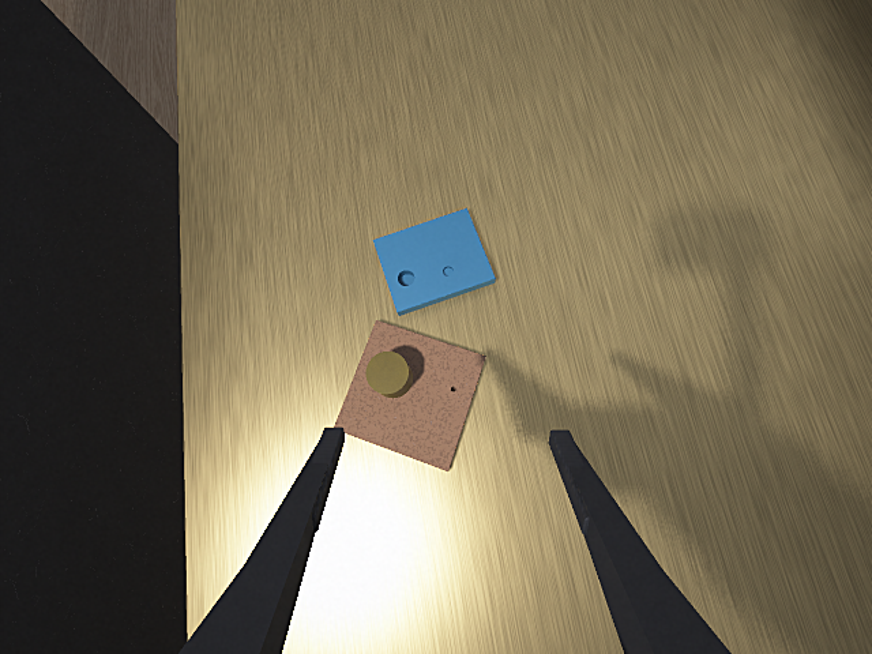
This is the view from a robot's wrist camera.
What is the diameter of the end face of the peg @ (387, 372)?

32 mm.

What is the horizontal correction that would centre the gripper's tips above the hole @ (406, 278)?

138 mm.

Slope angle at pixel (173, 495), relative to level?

90 deg.

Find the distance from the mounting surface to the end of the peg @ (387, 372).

30 mm.

